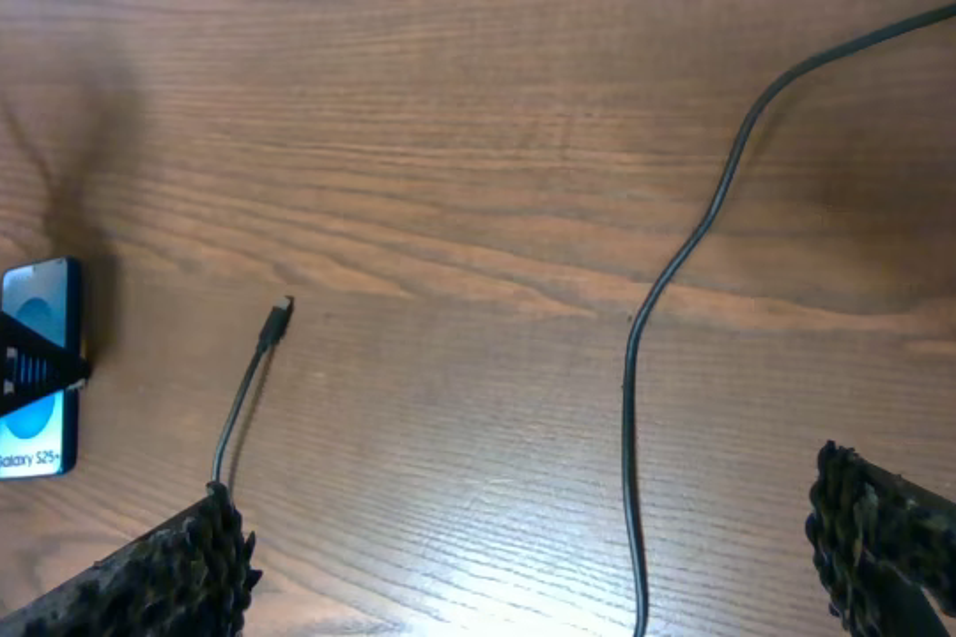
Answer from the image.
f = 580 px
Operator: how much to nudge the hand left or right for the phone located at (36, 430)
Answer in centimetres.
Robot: left by 33.1
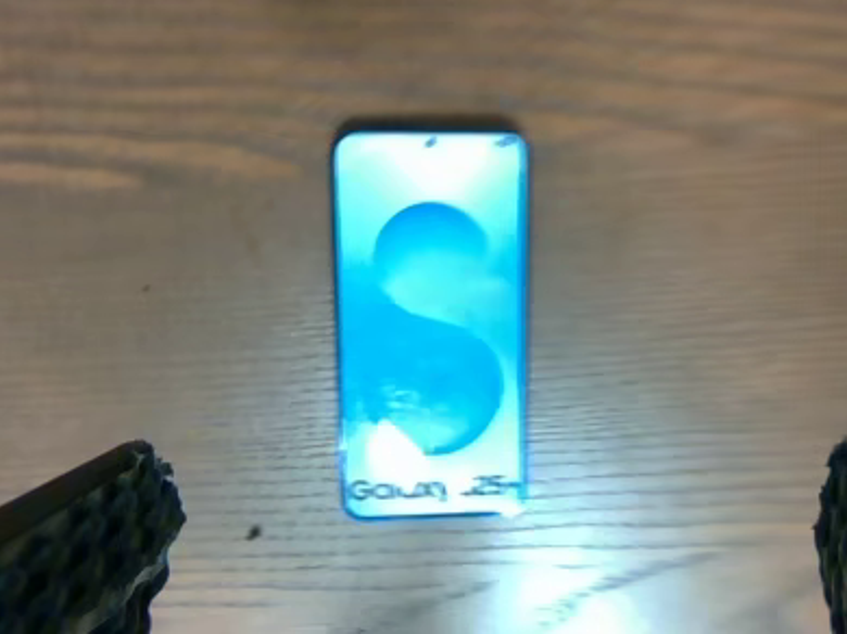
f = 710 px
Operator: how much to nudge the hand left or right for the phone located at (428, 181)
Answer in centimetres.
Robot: left by 2.9
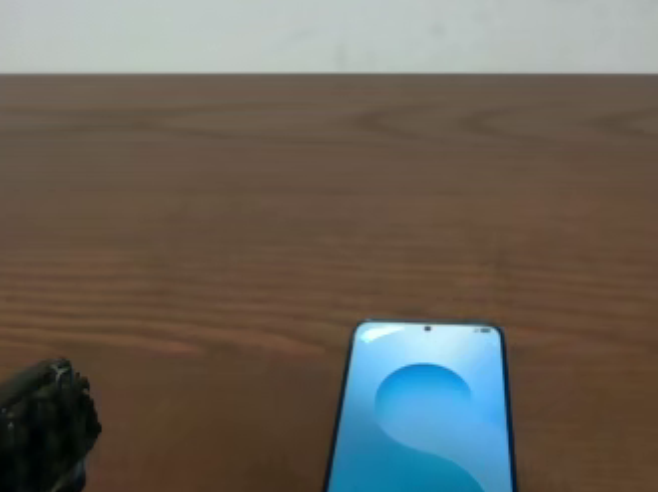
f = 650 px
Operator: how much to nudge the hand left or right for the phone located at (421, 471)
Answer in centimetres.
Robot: right by 1.2
